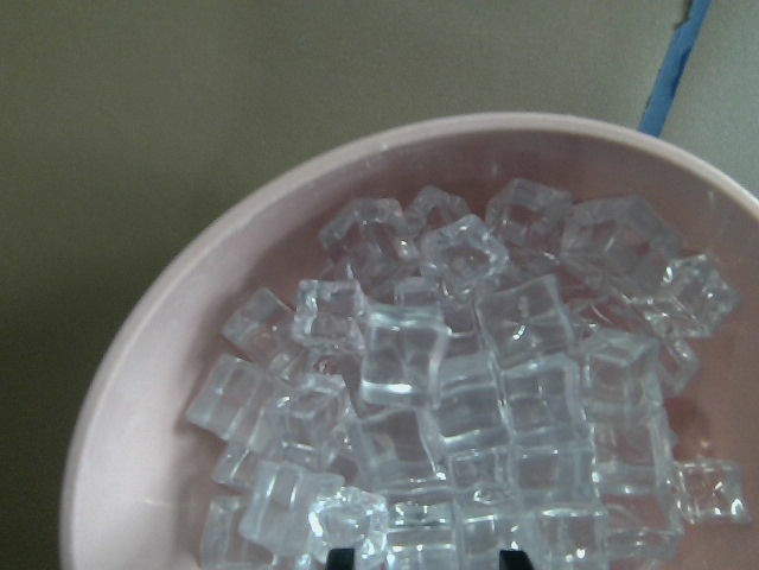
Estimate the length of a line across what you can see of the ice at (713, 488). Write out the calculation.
Actual size ~ 1.9 cm
Edge pixels: (713, 458), (713, 521)
Apparent size = 521 - 458 = 63 px
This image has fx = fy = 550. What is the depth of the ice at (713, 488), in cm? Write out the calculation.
Distance = focal length * actual size / apparent size = 550 * 1.9 / 63 = 16.6 cm
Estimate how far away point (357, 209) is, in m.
0.166
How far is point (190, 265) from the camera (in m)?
0.111
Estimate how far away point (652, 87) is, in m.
0.219
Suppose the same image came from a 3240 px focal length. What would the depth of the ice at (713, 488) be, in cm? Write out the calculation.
Distance = focal length * actual size / apparent size = 3240 * 1.9 / 63 = 97.7 cm
